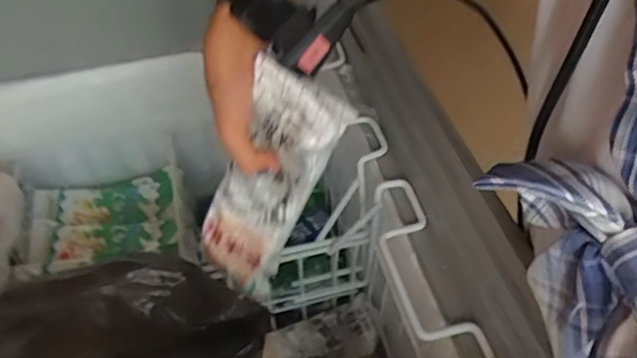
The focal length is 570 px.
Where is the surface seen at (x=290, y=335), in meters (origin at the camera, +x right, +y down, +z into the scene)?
(-0.029, 0.165, 0.597)

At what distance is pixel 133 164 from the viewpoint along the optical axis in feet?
2.185

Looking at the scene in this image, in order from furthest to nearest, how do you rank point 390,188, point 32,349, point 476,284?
1. point 390,188
2. point 476,284
3. point 32,349

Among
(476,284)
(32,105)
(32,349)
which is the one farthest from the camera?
(32,105)

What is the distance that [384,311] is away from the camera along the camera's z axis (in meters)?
0.551

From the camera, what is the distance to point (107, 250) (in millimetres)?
589

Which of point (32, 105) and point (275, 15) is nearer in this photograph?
point (275, 15)

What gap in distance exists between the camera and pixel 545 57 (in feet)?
0.956

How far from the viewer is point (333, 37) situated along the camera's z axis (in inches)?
16.07

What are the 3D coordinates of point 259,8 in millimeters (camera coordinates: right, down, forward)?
(-38, -111, 370)

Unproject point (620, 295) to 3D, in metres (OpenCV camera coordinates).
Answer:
(0.127, 0.049, 0.239)

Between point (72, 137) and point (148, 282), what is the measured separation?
0.283 metres

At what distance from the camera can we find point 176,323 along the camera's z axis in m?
0.398

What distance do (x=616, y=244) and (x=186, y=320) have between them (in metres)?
0.284

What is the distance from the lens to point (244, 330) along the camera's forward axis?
393 mm

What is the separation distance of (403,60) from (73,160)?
0.385 m

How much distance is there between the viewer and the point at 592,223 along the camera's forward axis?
231mm

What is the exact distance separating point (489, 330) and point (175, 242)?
338mm

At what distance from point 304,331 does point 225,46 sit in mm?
335

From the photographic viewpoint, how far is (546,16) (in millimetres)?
274

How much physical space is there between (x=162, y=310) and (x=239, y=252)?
0.258 feet

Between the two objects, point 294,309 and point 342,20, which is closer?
point 342,20

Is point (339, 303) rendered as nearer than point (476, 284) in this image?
No
